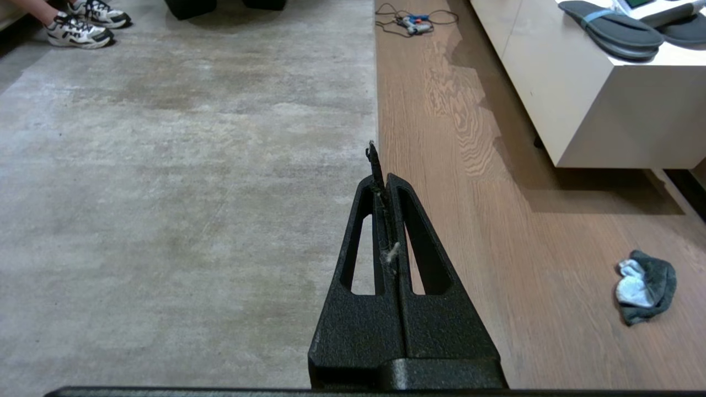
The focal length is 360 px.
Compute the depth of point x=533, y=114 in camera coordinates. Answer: The range from the camera to point x=533, y=114 is 1.094 metres.
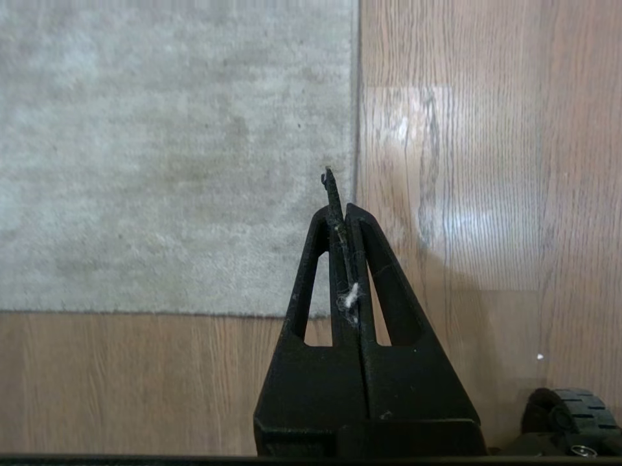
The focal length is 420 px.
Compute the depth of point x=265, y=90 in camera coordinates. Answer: The range from the camera to point x=265, y=90 is 0.612 metres.
